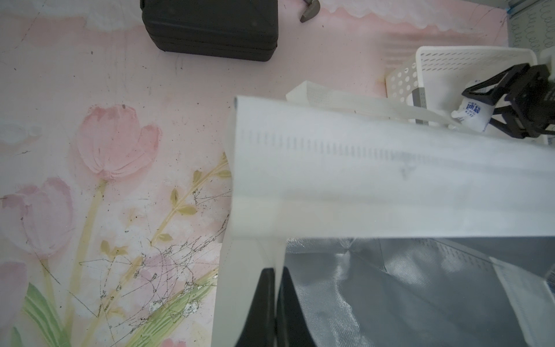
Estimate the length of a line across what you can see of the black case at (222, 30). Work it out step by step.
Actual size: about 18.2 cm
Edges: (147, 30), (277, 30)
Size in pixels = 277 - 147 = 130 px
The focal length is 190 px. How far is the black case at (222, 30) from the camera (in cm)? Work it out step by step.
Depth = focal length * actual size / size in pixels = 190 * 18.2 / 130 = 26.6 cm
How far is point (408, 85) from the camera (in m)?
0.341
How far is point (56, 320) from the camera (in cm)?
27.0
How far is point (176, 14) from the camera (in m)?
0.260
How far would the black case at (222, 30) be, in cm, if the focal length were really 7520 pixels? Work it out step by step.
Depth = focal length * actual size / size in pixels = 7520 * 18.2 / 130 = 1052.8 cm
